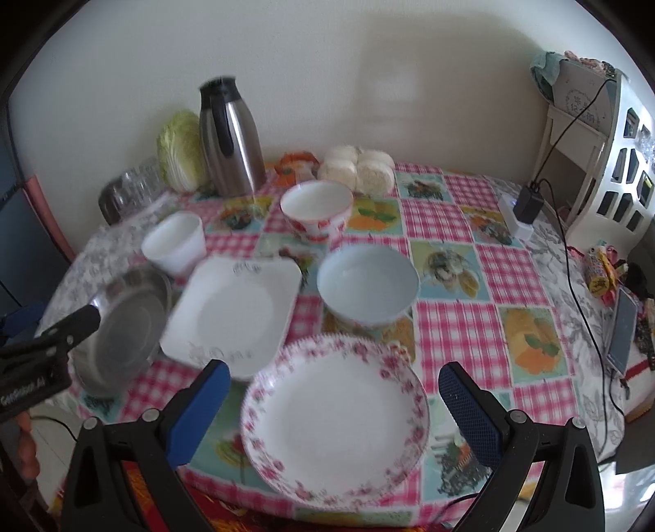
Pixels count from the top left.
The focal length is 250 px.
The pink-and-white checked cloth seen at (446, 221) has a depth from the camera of 42 centimeters.
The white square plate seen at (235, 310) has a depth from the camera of 31 centimeters.
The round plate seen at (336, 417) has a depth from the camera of 23 centimeters.
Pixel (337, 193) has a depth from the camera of 40 centimeters.
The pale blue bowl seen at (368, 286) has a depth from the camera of 30 centimeters.
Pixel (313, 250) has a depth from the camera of 39 centimeters.
